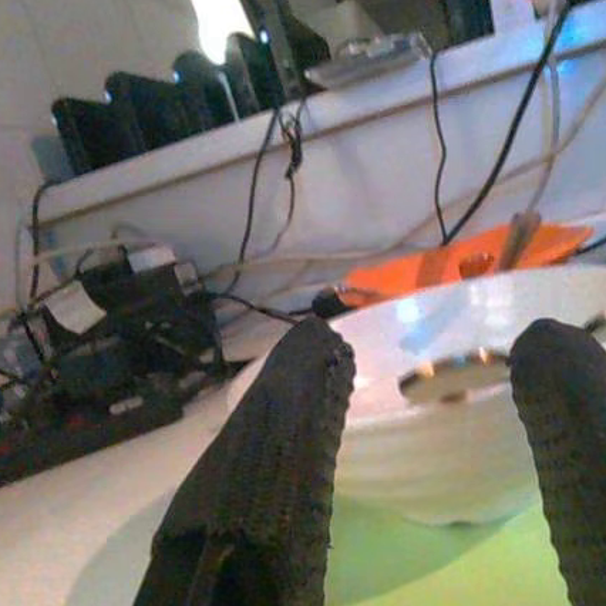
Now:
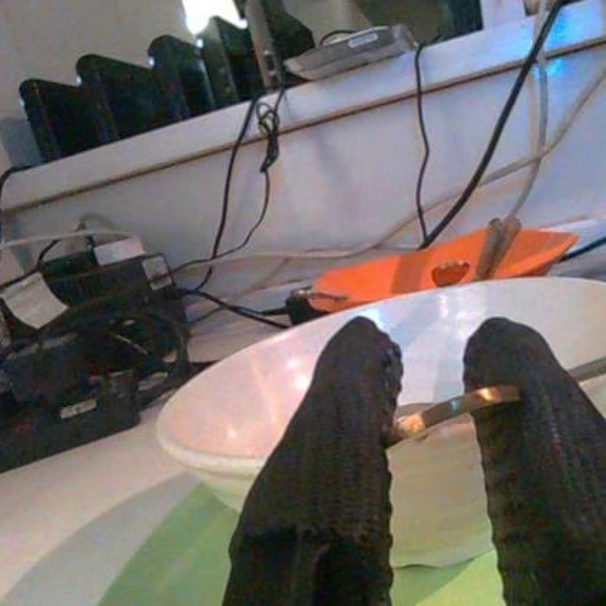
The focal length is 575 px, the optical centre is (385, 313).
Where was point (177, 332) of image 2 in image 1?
[212, 333]
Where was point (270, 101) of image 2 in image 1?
[292, 110]
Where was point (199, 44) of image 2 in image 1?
[221, 59]
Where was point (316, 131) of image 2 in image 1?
[337, 137]
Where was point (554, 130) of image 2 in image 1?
[566, 128]
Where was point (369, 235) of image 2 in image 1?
[390, 235]
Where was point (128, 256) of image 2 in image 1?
[161, 263]
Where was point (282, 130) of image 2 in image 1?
[304, 137]
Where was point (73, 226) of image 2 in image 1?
[106, 236]
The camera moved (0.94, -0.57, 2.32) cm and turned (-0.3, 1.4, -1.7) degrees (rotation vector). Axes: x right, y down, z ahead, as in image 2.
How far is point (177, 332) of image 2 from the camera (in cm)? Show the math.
Match in image 1: (212, 333)
Lens distortion: small
Corrected for the turn = (212, 333) rotated by (0.3, -1.4, 1.7) degrees = (196, 325)
Parallax in x = 196 - 177 = 19 px
Pixels from centre = 196 - 385 = -189 px
Depth = (focal length * move right - pixels from centre * move ahead) / parallax = (575 * 0.94 - (-189) * 2.32) / 19 = (540.5 - (-438.48)) / 19 = 978.98 / 19 = 51.5 cm
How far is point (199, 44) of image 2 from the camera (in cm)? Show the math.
Match in image 1: (221, 59)
Lens distortion: small
Corrected for the turn = (221, 59) rotated by (0.3, -1.4, 1.7) degrees = (213, 49)
Parallax in x = 213 - 199 = 14 px
Pixels from centre = 213 - 385 = -172 px
Depth = (focal length * move right - pixels from centre * move ahead) / parallax = (575 * 0.94 - (-172) * 2.32) / 14 = (540.5 - (-399.04)) / 14 = 939.54 / 14 = 67.1 cm
